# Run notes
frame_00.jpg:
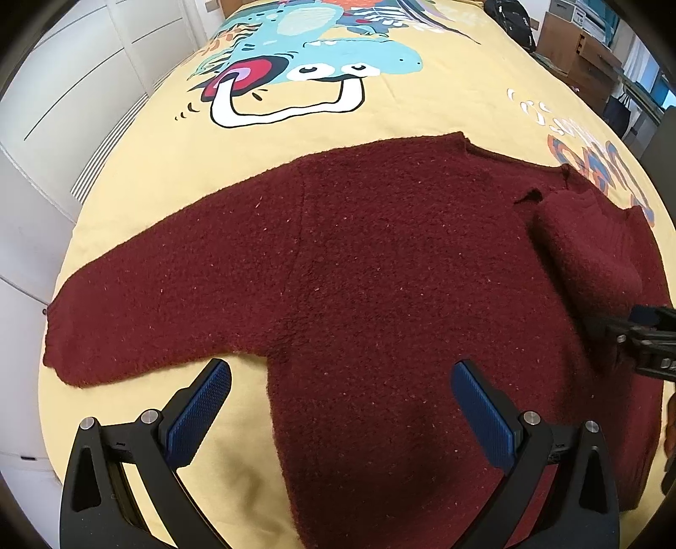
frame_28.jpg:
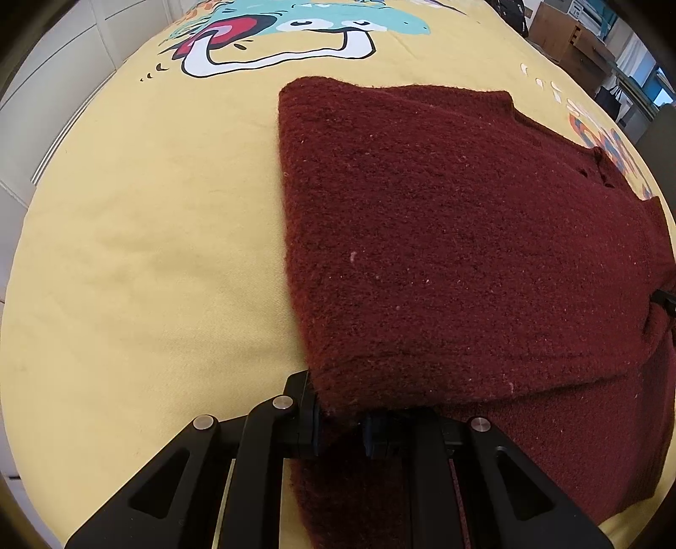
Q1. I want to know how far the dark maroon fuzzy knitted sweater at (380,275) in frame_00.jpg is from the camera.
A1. Approx. 19.5 cm.

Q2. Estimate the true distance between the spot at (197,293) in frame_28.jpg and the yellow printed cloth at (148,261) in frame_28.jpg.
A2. Approx. 4.3 cm.

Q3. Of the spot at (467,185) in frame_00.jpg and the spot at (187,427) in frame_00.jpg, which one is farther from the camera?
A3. The spot at (467,185) in frame_00.jpg.

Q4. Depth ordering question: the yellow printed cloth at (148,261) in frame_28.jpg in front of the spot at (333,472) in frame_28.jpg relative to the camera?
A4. No.

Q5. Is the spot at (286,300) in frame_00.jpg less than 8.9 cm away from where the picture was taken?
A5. No.

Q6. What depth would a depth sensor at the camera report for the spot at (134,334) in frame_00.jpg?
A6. Approx. 19.3 cm.

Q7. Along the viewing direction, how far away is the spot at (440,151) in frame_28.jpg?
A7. Approx. 13.3 cm.

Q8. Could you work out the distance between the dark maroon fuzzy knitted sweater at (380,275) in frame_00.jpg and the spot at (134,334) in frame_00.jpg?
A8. Approx. 23.8 cm.

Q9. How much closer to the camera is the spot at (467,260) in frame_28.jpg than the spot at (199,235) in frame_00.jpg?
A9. 10.0 cm.

